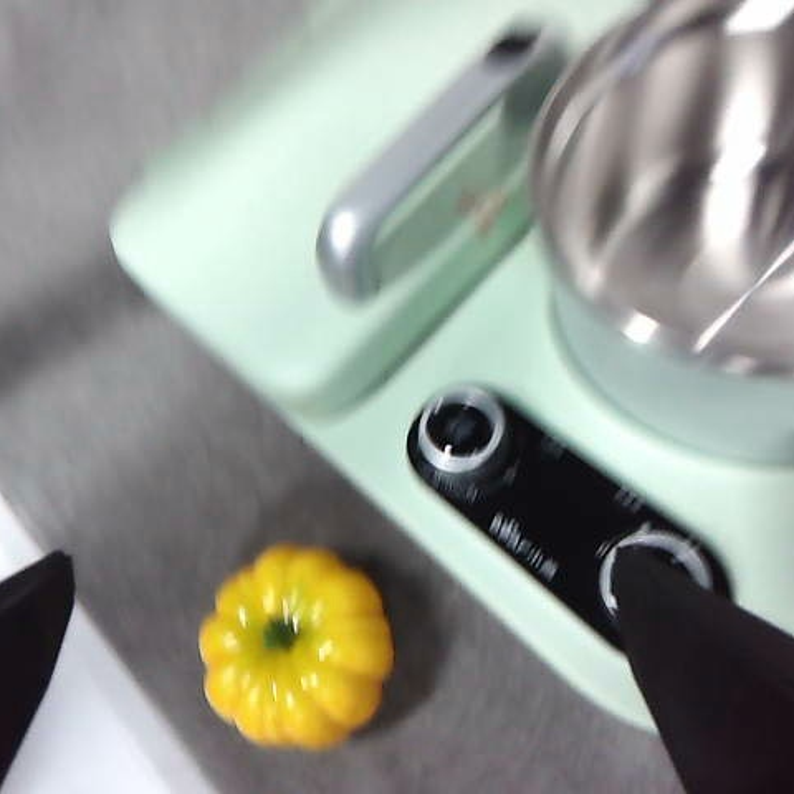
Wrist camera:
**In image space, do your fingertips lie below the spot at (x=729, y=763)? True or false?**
false

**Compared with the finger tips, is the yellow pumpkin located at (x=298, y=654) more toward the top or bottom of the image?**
bottom

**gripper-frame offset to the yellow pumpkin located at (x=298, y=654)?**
0.018 m to the left, 0.129 m down, 0.133 m forward

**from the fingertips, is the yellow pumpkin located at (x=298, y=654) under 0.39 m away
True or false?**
true

